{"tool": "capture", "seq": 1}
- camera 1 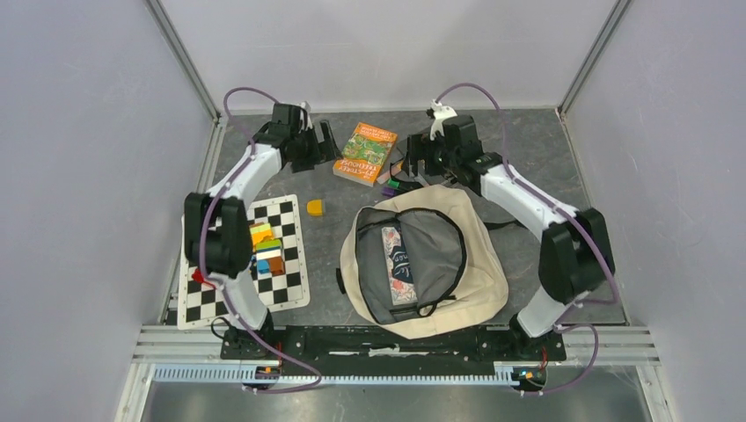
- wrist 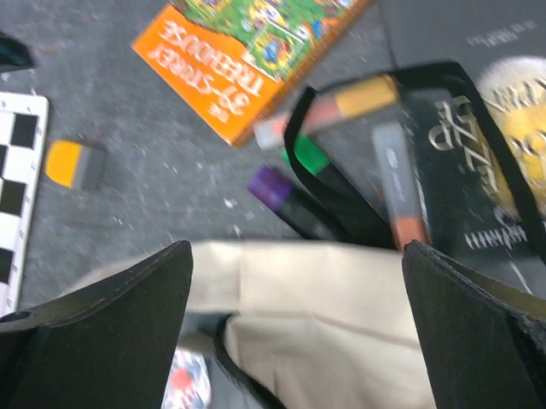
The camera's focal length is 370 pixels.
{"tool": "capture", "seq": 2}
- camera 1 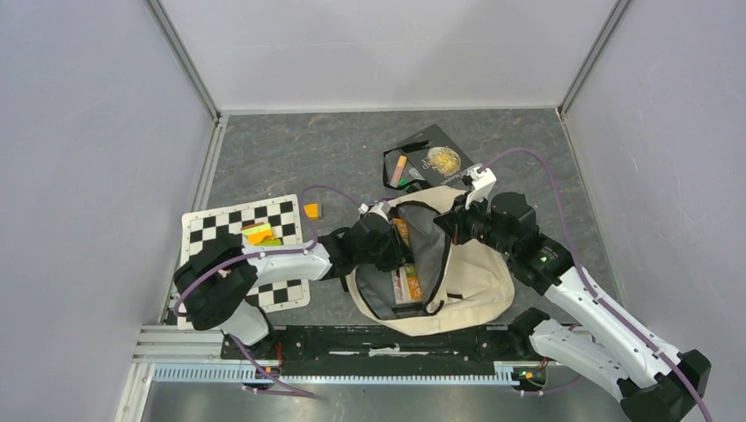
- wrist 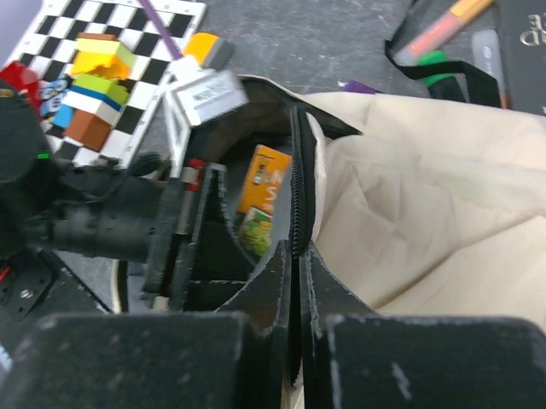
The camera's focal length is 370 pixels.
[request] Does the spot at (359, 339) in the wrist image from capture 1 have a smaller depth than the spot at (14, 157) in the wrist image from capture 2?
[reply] no
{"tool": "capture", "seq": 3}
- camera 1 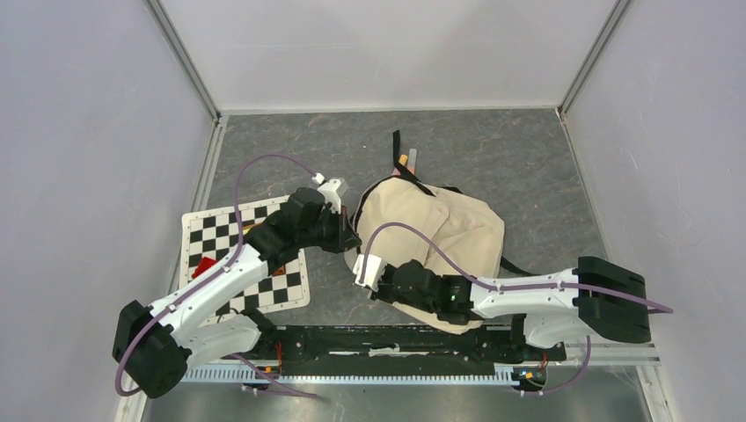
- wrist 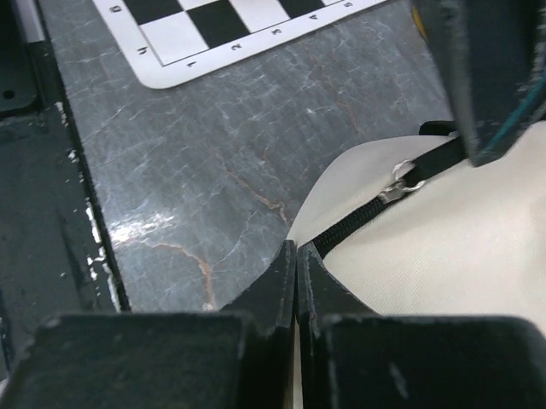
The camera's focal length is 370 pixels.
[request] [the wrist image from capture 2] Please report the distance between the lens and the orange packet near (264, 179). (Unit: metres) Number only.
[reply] 0.285
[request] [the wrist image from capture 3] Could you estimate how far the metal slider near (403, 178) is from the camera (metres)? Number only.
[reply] 0.148
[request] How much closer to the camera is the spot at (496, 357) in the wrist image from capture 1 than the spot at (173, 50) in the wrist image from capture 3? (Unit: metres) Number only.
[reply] 0.201
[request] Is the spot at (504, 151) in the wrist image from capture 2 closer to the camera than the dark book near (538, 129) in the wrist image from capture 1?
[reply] no
